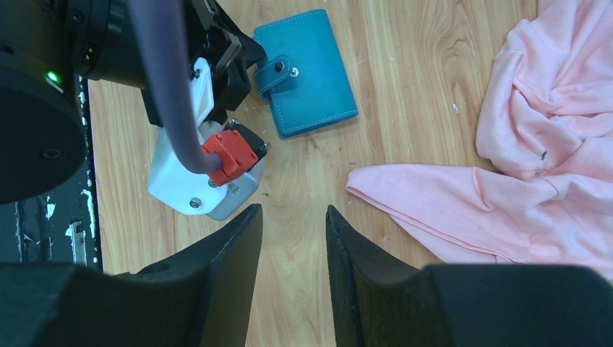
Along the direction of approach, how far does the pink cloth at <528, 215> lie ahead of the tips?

It's 6.0 cm.

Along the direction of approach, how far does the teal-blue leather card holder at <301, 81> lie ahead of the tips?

It's 16.5 cm.

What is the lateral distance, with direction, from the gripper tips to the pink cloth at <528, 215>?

Maybe 19.6 cm right.

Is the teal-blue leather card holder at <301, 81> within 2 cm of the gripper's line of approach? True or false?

false

